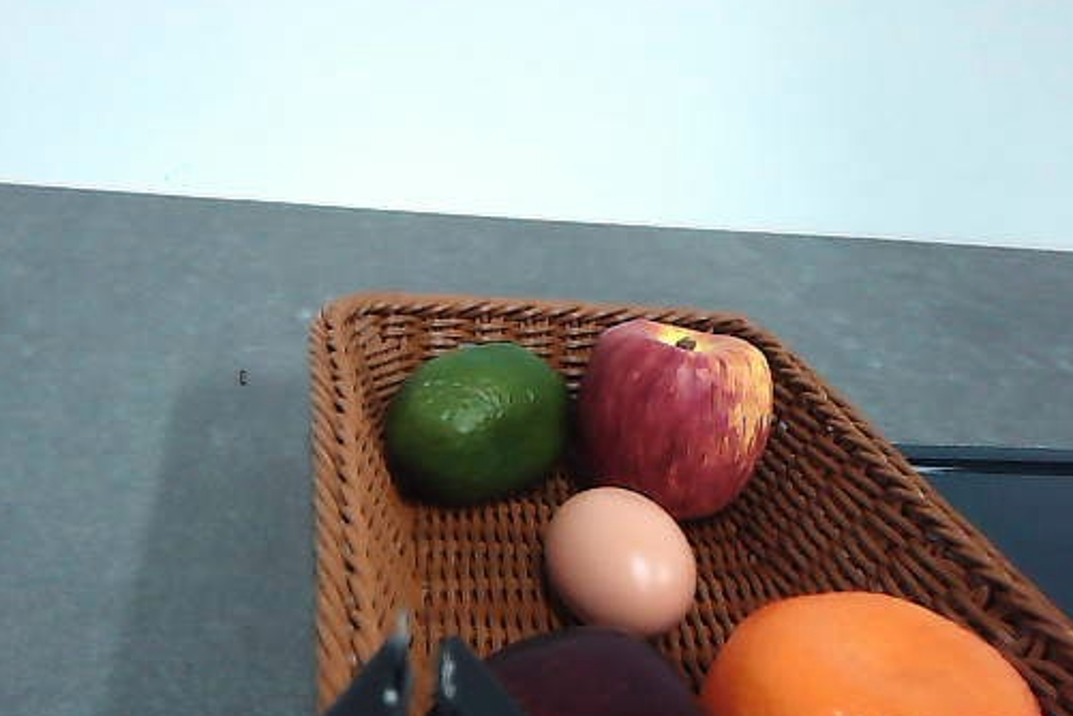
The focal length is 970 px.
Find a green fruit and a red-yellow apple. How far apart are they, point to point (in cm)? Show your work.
Green fruit: pixel (476, 419), depth ≈ 34.3 cm
Red-yellow apple: pixel (675, 414), depth ≈ 34.1 cm
Gap in the image plane ≈ 7.0 cm
Depth gap = 34.3 - 34.1 = 0.2 cm
Total distance = sqrt(gap in the image plane^2 + depth gap^2) = sqrt(7.0^2 + 0.2^2) = 7.0 cm
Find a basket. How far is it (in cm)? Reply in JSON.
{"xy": [363, 502], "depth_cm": 28.6}
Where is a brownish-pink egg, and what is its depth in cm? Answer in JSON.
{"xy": [624, 558], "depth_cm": 29.5}
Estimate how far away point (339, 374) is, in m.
0.340
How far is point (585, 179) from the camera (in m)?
0.740
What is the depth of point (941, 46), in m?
0.715
